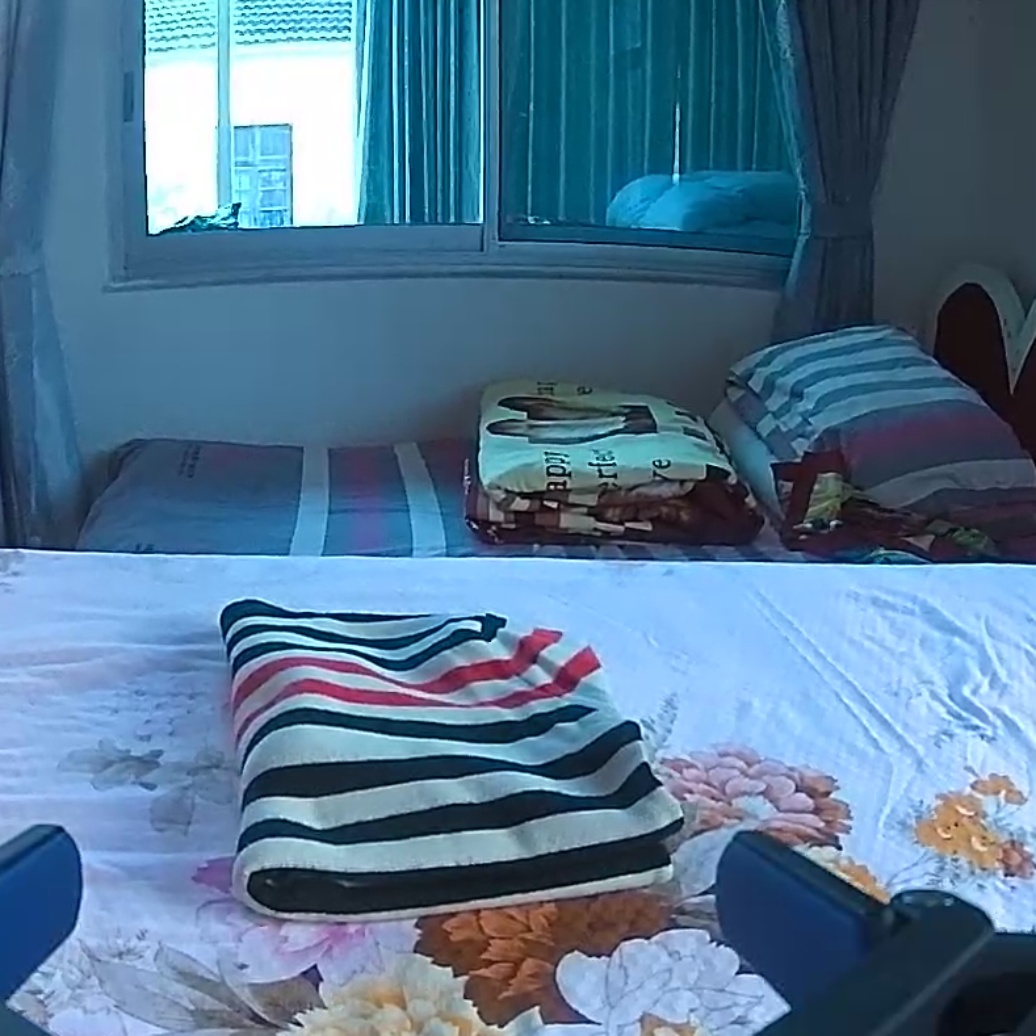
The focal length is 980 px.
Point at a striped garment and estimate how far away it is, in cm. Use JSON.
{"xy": [416, 763], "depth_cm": 45.1}
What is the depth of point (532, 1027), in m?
0.348
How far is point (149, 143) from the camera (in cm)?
209.1
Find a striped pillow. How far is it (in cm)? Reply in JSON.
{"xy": [921, 443], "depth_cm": 158.0}
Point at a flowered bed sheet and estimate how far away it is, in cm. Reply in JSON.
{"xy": [956, 728], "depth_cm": 54.7}
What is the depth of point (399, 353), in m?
2.173
